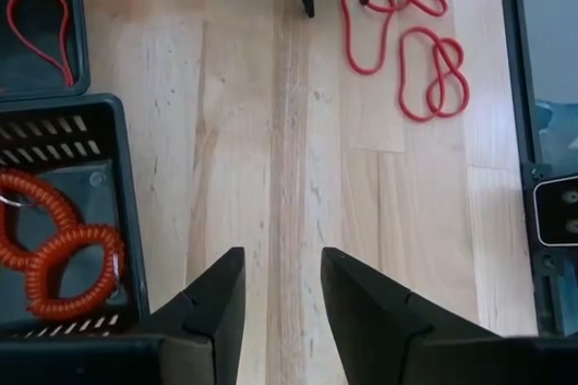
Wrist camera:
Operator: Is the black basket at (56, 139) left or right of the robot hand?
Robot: Aligning the TCP with the black basket at (56, 139) requires a shift to the left.
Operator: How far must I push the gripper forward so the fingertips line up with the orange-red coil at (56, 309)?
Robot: For the fingertips to be even with the orange-red coil at (56, 309), the arm must advance 5.0cm.
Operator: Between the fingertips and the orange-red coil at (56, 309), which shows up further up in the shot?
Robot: The fingertips are further up in the shot.
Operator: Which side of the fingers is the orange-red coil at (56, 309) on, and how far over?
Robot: The horizontal offset in the image from the tool tip to the orange-red coil at (56, 309) is 10.8cm to the left.
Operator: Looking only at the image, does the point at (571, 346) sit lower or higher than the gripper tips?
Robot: In the image, the point at (571, 346) appears lower than the gripper tips.
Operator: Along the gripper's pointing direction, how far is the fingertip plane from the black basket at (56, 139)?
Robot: The forward offset of the black basket at (56, 139) from the gripper's fingertips along the gripper's axis is 7.9cm.
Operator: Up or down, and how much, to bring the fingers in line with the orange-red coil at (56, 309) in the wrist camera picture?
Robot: In the wrist view, the vertical jog that puts the tool tip in line with the orange-red coil at (56, 309) is 5.8cm down.
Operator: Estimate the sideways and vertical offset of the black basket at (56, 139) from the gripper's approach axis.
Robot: To center the black basket at (56, 139) on the tool axis, the gripper moves 10.7cm to the left and 2.3cm up.
